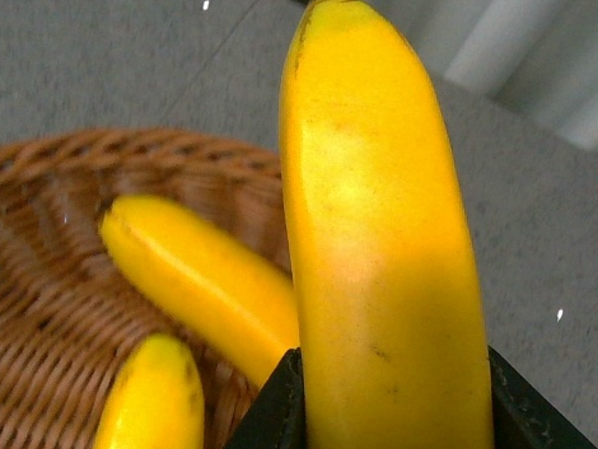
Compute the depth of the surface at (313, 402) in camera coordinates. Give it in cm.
~7.7cm.

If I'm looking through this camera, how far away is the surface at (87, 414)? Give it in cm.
~20.3cm.

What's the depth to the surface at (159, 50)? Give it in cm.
~33.6cm.

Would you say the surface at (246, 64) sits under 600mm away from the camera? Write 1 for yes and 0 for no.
1

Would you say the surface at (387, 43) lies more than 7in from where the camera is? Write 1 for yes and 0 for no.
0

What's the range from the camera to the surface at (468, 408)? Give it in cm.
~7.3cm.

